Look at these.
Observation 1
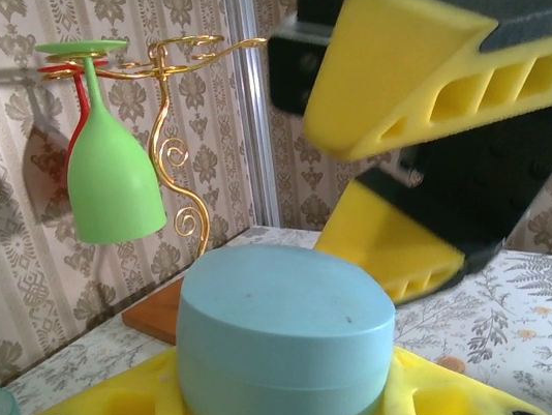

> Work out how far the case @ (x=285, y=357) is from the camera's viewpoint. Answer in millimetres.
Approximately 56 millimeters
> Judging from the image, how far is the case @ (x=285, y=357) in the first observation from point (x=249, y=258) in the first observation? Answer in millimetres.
Approximately 34 millimeters
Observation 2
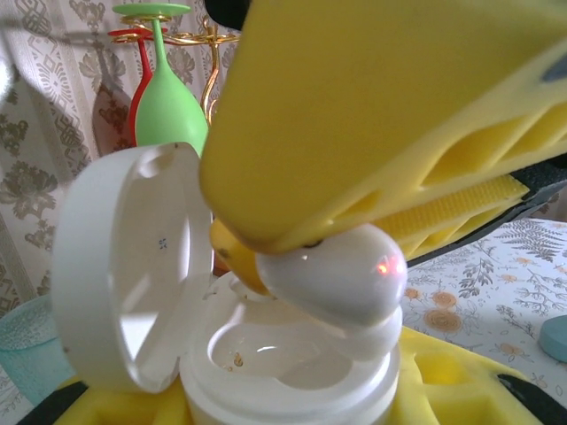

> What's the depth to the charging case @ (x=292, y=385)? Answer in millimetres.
Approximately 56 millimeters
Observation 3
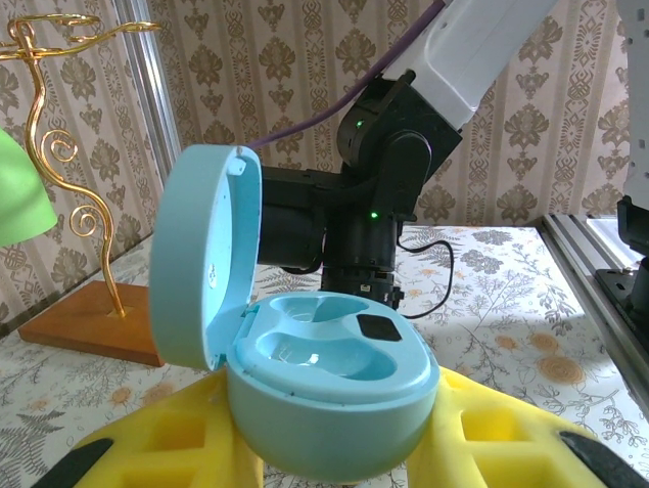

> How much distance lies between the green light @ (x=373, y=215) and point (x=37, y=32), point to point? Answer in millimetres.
Approximately 593 millimeters
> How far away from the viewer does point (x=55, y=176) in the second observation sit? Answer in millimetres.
Approximately 454 millimeters
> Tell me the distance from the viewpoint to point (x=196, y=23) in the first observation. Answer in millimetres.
Approximately 713 millimeters
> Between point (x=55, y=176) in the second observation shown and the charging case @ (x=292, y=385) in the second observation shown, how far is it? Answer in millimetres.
Approximately 509 millimeters
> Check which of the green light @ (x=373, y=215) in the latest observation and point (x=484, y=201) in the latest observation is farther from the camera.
Point (x=484, y=201) in the latest observation
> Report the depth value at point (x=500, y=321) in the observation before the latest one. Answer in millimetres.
Approximately 380 millimeters
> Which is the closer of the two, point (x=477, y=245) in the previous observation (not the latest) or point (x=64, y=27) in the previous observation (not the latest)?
Point (x=64, y=27) in the previous observation (not the latest)
